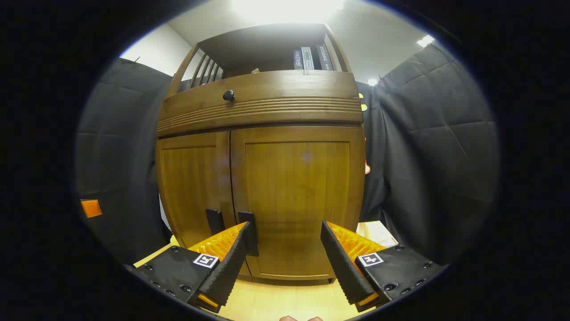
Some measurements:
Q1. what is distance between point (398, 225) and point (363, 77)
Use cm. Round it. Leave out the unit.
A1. 140

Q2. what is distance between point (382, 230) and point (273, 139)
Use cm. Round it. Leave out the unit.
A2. 68

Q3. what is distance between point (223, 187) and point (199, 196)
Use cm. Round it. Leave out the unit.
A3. 9

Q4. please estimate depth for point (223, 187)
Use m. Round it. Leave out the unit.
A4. 0.29

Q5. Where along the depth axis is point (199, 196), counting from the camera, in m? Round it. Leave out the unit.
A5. 0.30

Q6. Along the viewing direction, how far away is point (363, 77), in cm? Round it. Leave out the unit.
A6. 92

